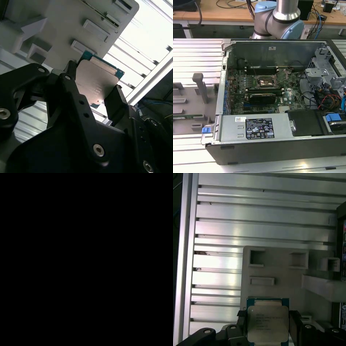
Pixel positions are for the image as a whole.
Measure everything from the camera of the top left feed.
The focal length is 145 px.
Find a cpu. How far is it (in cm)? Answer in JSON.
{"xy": [95, 77], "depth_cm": 13.9}
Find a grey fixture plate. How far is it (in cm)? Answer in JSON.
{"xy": [63, 20], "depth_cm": 28.7}
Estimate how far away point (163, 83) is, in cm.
124.0
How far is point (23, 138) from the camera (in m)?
0.481
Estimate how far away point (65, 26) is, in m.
0.291
